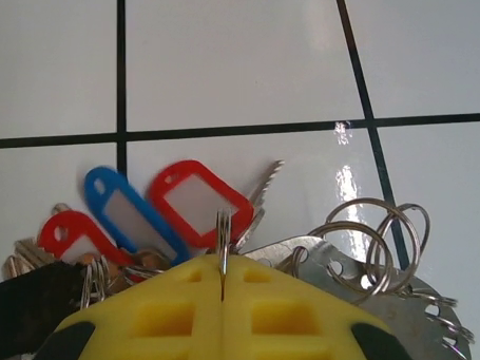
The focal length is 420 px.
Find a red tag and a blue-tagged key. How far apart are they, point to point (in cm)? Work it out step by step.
Red tag: pixel (188, 193), depth ≈ 15.3 cm
Blue-tagged key: pixel (136, 225), depth ≈ 14.7 cm
Gap in the image plane ≈ 2.1 cm
Depth gap = 15.3 - 14.7 = 0.6 cm
Straight-line distance = sqrt(gap in the image plane^2 + depth gap^2) = sqrt(2.1^2 + 0.6^2) = 2.2 cm
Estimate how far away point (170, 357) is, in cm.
5.9
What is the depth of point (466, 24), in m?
0.196
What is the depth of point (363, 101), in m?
0.175
